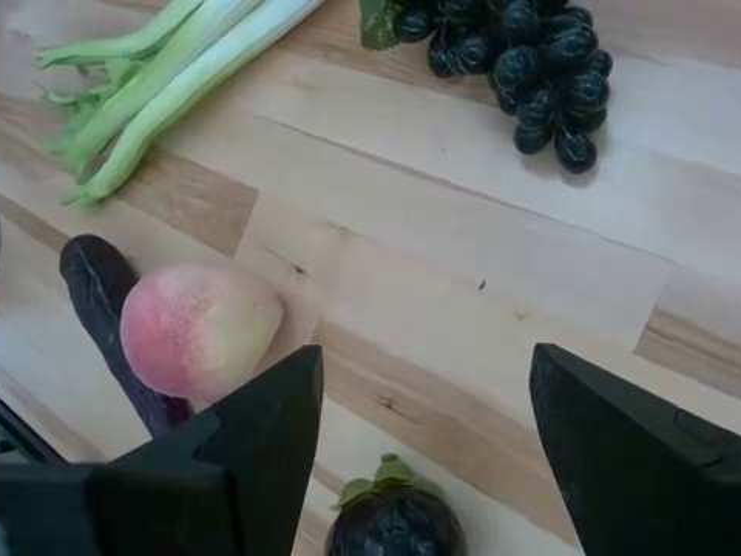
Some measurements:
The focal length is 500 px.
Would choosing the aubergine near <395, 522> be an error if the request was for whichever of the aubergine and the dark round fruit near <573, 145> is further right in the image? Yes
With y measured upward from the image's bottom edge, is the y of the long green-white leek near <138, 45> greater than the y of the dark round fruit near <573, 145>? Yes
Would the long green-white leek mostly fit inside a crop of the image's left half? Yes
If a robot cleared objects in order of distance from the camera, farthest first, would the long green-white leek be cleared before the dark round fruit near <573, 145>? Yes
Comparing closeness to the camera, which of these claims is accurate: the aubergine is nearer or the long green-white leek is nearer? The aubergine is nearer
To push the dark round fruit near <573, 145> toward the long green-white leek, which side of the dark round fruit near <573, 145> does my hand go on, right or left, from the camera's view? Right
